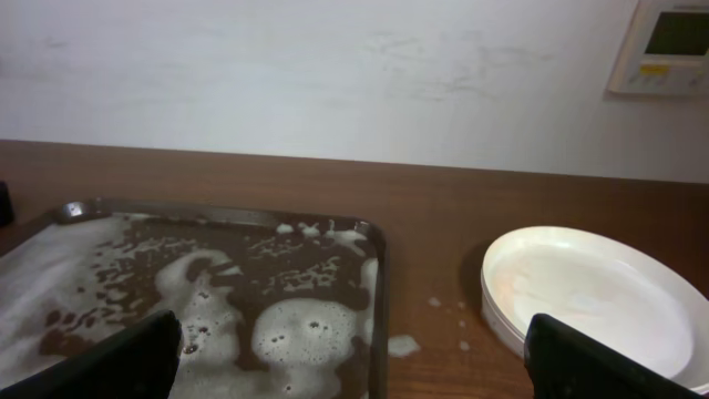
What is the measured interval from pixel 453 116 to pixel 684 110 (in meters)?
0.339

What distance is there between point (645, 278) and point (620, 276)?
0.75 inches

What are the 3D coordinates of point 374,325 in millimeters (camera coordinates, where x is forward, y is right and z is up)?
(310, 21, -110)

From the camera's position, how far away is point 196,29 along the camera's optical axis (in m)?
0.553

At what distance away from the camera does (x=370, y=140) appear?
2.021 feet

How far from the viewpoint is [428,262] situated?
15.40 inches

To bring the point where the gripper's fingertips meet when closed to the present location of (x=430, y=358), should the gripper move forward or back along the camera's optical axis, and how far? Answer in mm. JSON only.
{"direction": "forward", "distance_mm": 190}

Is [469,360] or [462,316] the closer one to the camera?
[469,360]

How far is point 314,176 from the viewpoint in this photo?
0.570m

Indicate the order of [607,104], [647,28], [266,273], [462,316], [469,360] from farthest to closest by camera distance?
[607,104], [647,28], [266,273], [462,316], [469,360]

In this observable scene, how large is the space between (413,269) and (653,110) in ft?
1.559

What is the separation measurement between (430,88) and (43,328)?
21.42 inches

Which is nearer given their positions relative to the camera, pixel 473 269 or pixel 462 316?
pixel 462 316

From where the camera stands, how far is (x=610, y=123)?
56.0cm

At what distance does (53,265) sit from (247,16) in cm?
41.3

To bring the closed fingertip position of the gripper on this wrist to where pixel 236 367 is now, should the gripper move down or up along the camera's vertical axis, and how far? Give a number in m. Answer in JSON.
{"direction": "down", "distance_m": 0.093}

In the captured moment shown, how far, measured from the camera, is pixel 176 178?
547mm

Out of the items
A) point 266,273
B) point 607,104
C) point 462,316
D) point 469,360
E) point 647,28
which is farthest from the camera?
point 607,104

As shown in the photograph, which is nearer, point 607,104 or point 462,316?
point 462,316

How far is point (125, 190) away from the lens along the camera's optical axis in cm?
51.3

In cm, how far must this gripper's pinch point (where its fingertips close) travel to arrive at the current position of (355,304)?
24.4

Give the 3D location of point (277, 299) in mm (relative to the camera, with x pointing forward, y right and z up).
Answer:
(332, -68, -94)

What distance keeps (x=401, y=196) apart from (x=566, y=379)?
1.469 feet

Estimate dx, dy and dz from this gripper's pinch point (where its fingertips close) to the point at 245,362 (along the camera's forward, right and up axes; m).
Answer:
(0.179, -0.081, -0.091)

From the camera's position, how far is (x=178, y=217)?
44.7 cm

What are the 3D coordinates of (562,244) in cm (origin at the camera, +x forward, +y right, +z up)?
(38.8, 22.9, -5.0)

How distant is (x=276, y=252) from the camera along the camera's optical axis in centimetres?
39.5
